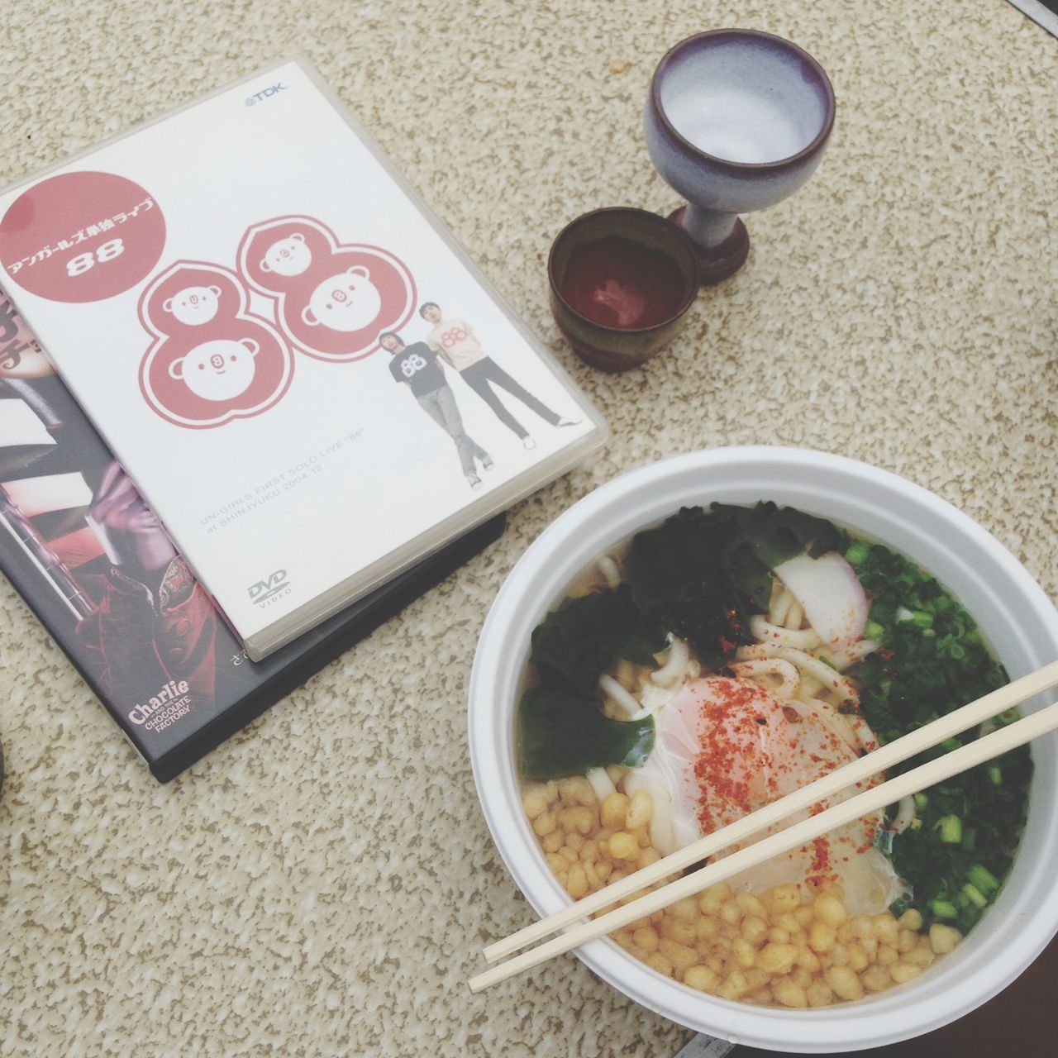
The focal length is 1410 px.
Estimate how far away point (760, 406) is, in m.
0.546
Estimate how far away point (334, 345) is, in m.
0.527
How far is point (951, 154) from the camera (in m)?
0.583
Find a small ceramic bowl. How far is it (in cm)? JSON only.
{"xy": [621, 286], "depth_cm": 53.9}
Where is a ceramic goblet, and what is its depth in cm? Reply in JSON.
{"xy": [734, 133], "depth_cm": 51.3}
